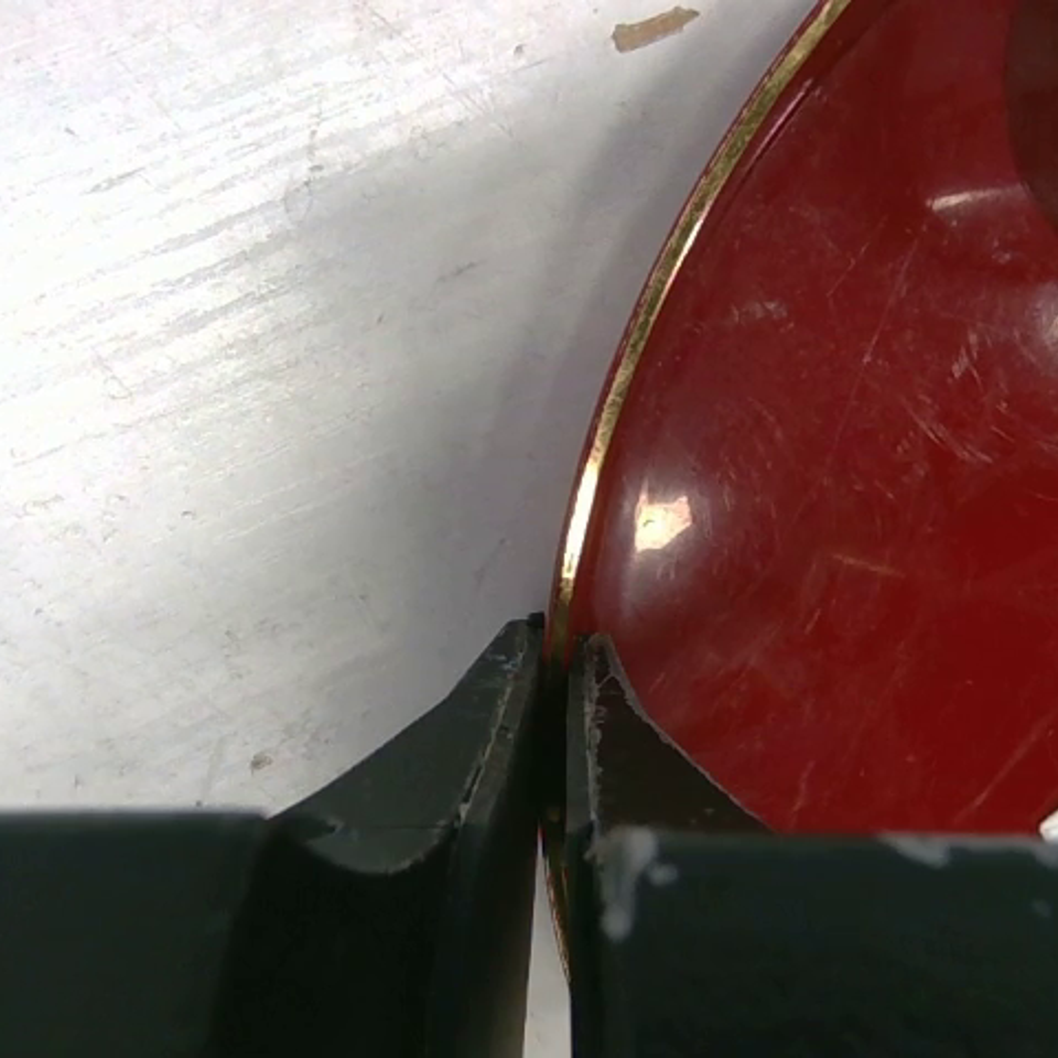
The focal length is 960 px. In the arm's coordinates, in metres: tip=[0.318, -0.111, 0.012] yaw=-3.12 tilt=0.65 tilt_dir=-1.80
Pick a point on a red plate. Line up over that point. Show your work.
Red plate: pixel (895, 441)
Going straight down, the gripper lands at: (554, 643)
Gap right in the image ≈ 0.056 m
Gap up in the image ≈ 0.031 m
Image right, in the arm's axes = (cos(yaw), sin(yaw)) = (cos(-3.12), sin(-3.12)) = (-1.000, -0.022)
Image up, in the arm's axes = (-sin(yaw), cos(yaw)) = (0.022, -1.000)
Move = gap right × image right + gap up × image up = 0.056 × (-1.000, -0.022) + 0.031 × (0.022, -1.000) = (-0.055, -0.032) m
Target = tip + move = (0.318, -0.111) + (-0.055, -0.032) = (0.263, -0.143) m
Length of the move = √((-0.055)² + (-0.032)²) = 0.064 m
Already lined up (within 0.02 m)? 0.064 ≥ 0.02, so no
